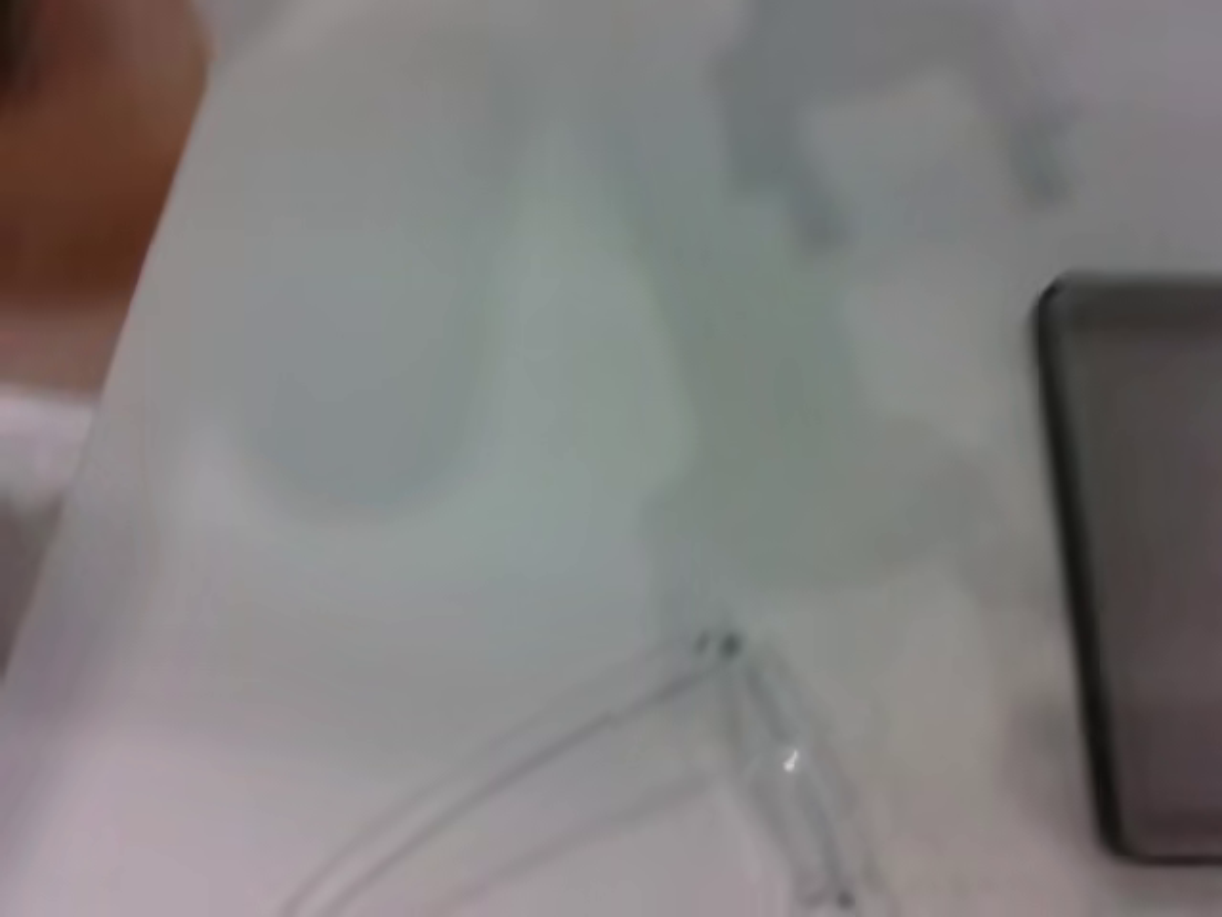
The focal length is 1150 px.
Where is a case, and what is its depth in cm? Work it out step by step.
Pixel: (1140, 575)
Edges: (1128, 276), (1128, 858)
Span in the image = 858 − 276 = 582 px
True span ≈ 17.2 cm
Depth = focal length × true span ÷ span in the image = 1150 × 17.2 ÷ 582 = 34.0 cm
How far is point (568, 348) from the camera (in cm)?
35.2
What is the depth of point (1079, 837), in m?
0.310
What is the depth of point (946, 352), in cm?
35.5
